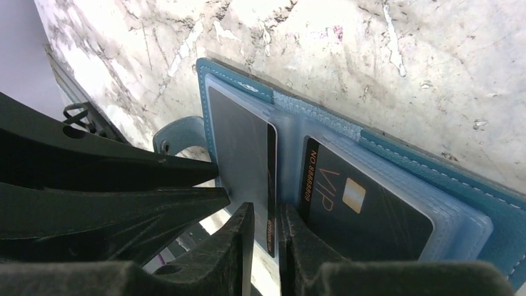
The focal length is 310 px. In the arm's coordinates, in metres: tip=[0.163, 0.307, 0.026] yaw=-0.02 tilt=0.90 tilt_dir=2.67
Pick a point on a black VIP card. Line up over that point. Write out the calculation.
Black VIP card: at (372, 227)
Spot straight below the gripper: (270, 206)
Gap right in the image ≈ 0.055 m
Gap up in the image ≈ 0.022 m (as if seen from straight overhead; perspective puts the point's pixel below the landing spot)
Image right, in the arm's axes = (cos(yaw), sin(yaw)) = (cos(-0.02), sin(-0.02)) = (1.000, -0.020)
Image up, in the arm's axes = (-sin(yaw), cos(yaw)) = (0.020, 1.000)
Move = gap right * image right + gap up * image up = 0.055 * (1.000, -0.020) + 0.022 * (0.020, 1.000) = (0.055, 0.021) m
New position = tip + move = (0.163, 0.307) + (0.055, 0.021) = (0.218, 0.328) m
Distance to move = sqrt(0.055^2 + 0.021^2) = 0.059 m
Lined up to begin with (within 0.02 m)? 0.059 >= 0.02, so no
